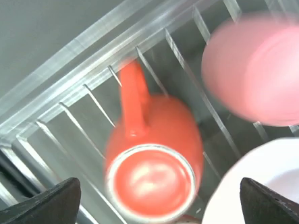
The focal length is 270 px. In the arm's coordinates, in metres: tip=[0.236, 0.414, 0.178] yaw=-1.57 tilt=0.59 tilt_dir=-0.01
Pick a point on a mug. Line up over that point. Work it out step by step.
Mug: at (154, 158)
Going straight down, the gripper lands at: (160, 167)
Error right in the image ≈ -0.004 m
Error up in the image ≈ 0.006 m
Image right, in the arm's axes = (cos(yaw), sin(yaw)) = (cos(-1.57), sin(-1.57)) = (0.001, -1.000)
Image up, in the arm's axes = (-sin(yaw), cos(yaw)) = (1.000, 0.001)
Move = error right × image right + error up × image up = -0.004 × (0.001, -1.000) + 0.006 × (1.000, 0.001) = (0.006, 0.004) m
Goal = tip + move = (0.236, 0.414) + (0.006, 0.004) = (0.242, 0.418) m
Distance to move = √(0.006² + 0.004²) = 0.007 m
Lined up before moving (within 0.02 m)? 0.007 < 0.02, so yes
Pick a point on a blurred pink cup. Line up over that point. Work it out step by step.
Blurred pink cup: at (271, 71)
Going straight down, the gripper lands at: (160, 167)
Error right in the image ≈ 0.061 m
Error up in the image ≈ 0.061 m
Image right, in the arm's axes = (cos(yaw), sin(yaw)) = (cos(-1.57), sin(-1.57)) = (0.001, -1.000)
Image up, in the arm's axes = (-sin(yaw), cos(yaw)) = (1.000, 0.001)
Move = error right × image right + error up × image up = 0.061 × (0.001, -1.000) + 0.061 × (1.000, 0.001) = (0.061, -0.061) m
Goal = tip + move = (0.236, 0.414) + (0.061, -0.061) = (0.297, 0.353) m
Distance to move = √(0.061² + (-0.061)²) = 0.086 m
Lined up before moving (within 0.02 m)? 0.086 ≥ 0.02, so no
